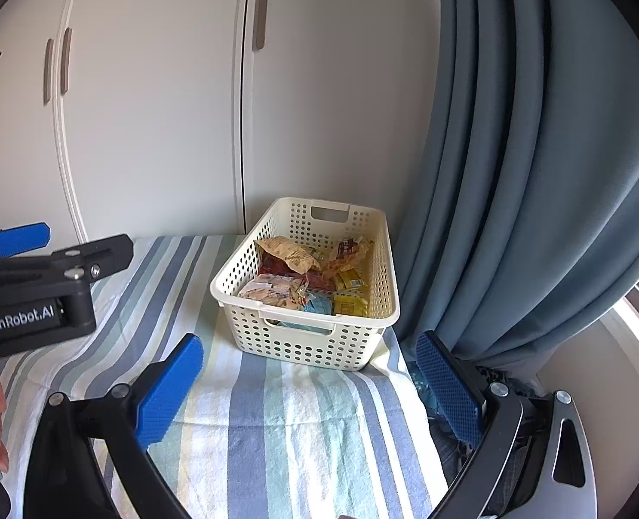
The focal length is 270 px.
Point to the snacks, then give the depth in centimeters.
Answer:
(305,276), 35.5 centimeters

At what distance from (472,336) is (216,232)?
592 millimetres

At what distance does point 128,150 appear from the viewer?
40.4cm

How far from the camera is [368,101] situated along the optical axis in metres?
0.45

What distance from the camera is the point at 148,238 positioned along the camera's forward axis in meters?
0.51

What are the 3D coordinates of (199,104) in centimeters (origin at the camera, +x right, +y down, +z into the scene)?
(-22.0, -28.8, 39.6)

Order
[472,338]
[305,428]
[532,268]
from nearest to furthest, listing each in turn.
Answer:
[305,428], [532,268], [472,338]

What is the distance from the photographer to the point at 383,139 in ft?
1.64

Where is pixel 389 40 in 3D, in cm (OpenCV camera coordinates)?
(14.0, -42.4, 37.1)

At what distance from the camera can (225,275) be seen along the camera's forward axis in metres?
0.29

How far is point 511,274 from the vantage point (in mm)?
344

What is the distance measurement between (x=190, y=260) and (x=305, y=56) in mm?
441

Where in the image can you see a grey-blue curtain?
(525, 168)

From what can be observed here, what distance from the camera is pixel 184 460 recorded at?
0.16 meters

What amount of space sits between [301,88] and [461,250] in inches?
15.95

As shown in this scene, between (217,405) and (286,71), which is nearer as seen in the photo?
(217,405)

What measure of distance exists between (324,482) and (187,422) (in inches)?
5.18

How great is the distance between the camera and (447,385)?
7.7cm

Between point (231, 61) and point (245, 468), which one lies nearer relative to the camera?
point (245, 468)
